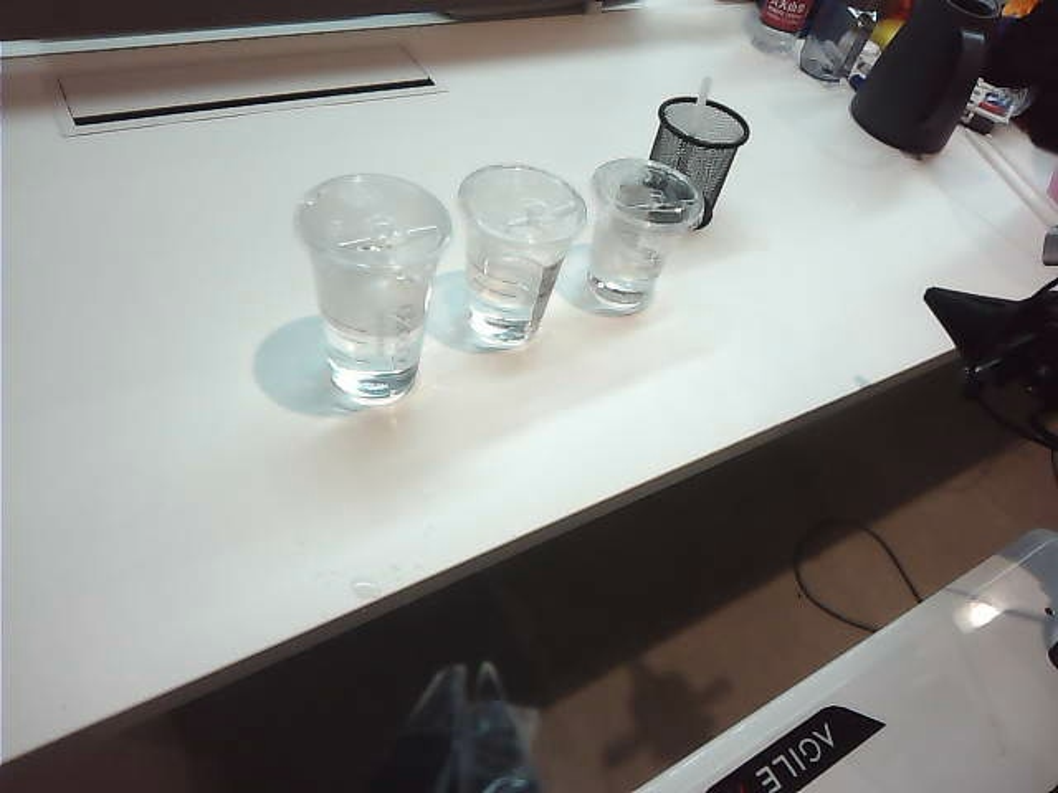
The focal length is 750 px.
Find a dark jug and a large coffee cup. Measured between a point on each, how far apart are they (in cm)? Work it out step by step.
Dark jug: pixel (918, 75), depth ~ 94.4 cm
Large coffee cup: pixel (372, 289), depth ~ 47.0 cm
Gap in the image plane ~ 66.8 cm
Depth gap = 94.4 - 47.0 = 47.4 cm
Total distance = sqrt(gap in the image plane**2 + depth gap**2) = sqrt(66.8**2 + 47.4**2) = 81.9 cm
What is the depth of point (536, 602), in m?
1.205
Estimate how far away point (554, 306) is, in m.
0.677
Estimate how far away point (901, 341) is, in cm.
73.9
